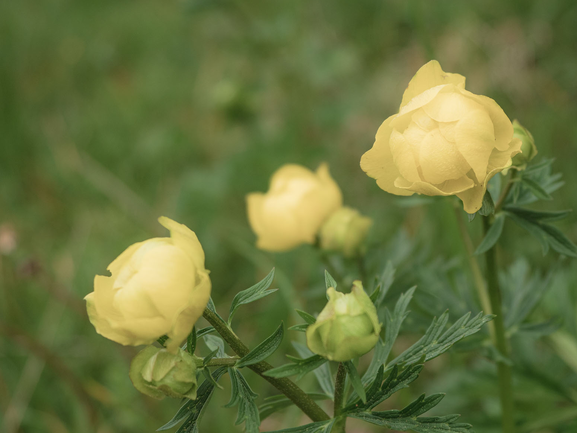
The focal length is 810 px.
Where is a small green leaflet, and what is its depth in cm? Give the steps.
Location: (439, 338)
Endpoints: (387, 367), (483, 315)
Size in the image = sqrt((483 - 387)**2 + (367 - 315)**2) = 109 px
Actual size ~ 2.5 cm
Distance = focal length * actual size / size in the image = 810 * 2.5 / 109 = 18.6 cm
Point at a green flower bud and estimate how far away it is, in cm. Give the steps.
Location: (344, 325)
Endpoints: (322, 355), (367, 295)
Size in the image = sqrt((367 - 322)**2 + (355 - 295)**2) = 75 px
Actual size ~ 1.6 cm
Distance = focal length * actual size / size in the image = 810 * 1.6 / 75 = 17.3 cm
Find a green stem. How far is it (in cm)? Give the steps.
Location: (339, 397)
Endpoints: (338, 430), (341, 362)
Size in the image = sqrt((341 - 338)**2 + (430 - 362)**2) = 68 px
Actual size ~ 1.6 cm
Distance = focal length * actual size / size in the image = 810 * 1.6 / 68 = 19.1 cm
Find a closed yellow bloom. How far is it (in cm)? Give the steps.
Location: (442, 140)
Endpoints: (362, 159), (510, 124)
Size in the image = sqrt((510 - 362)**2 + (159 - 124)**2) = 152 px
Actual size ~ 3.4 cm
Distance = focal length * actual size / size in the image = 810 * 3.4 / 152 = 18.1 cm
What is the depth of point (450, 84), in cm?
18.4
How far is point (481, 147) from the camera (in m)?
0.18
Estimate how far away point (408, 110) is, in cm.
18.2
